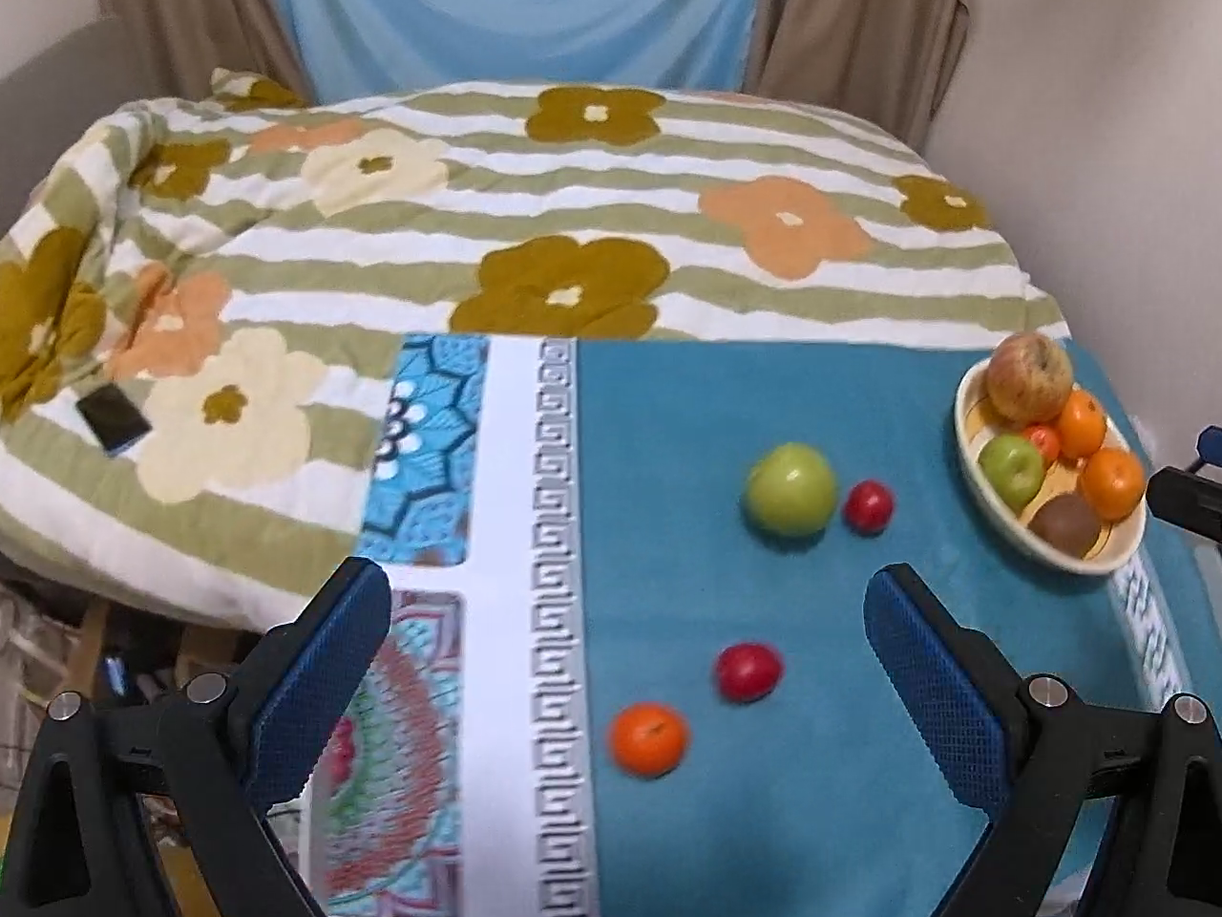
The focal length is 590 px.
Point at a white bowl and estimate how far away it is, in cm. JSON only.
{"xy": [1040, 549], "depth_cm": 30.0}
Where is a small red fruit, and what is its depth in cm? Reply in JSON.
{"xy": [747, 671], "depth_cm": 26.0}
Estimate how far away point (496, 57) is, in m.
1.314
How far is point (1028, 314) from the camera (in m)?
0.790
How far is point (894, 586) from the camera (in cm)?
9.7
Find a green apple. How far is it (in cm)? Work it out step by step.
Position in the image: (790, 489)
Edges: (777, 535), (807, 446)
Apparent size = √((807 - 777)² + (535 - 446)²) = 94 px
Physical size ≈ 5.2 cm
Depth = focal length × physical size / apparent size = 590 × 5.2 / 94 = 32.6 cm
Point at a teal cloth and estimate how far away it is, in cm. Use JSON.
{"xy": [806, 839], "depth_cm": 22.1}
